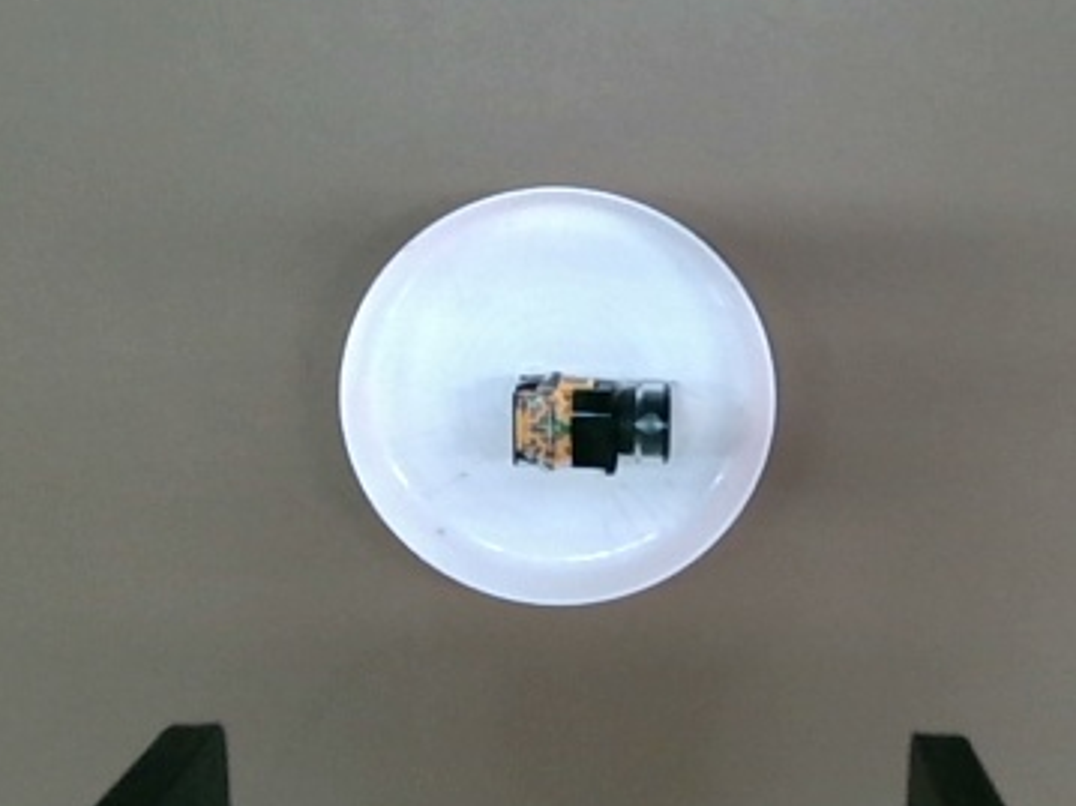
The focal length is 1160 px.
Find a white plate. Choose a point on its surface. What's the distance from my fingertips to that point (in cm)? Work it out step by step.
Where the fingertips would meet: at (579, 762), depth: about 16.4 cm
White plate: at (532, 283), depth: about 49.7 cm
Ahead = object depth - fingertip depth = 49.7 - 16.4 = 33.3 cm
Right of the fingertips: about -4.2 cm
Down from the fingertips: about -8.4 cm
Straight-line distance = sqrt(ahead^2 + right^2 + down^2) = sqrt(33.3^2 + (-4.2)^2 + (-8.4)^2) = 34.6 cm
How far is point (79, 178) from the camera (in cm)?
48.5
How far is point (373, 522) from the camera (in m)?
0.53
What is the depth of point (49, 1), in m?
0.47
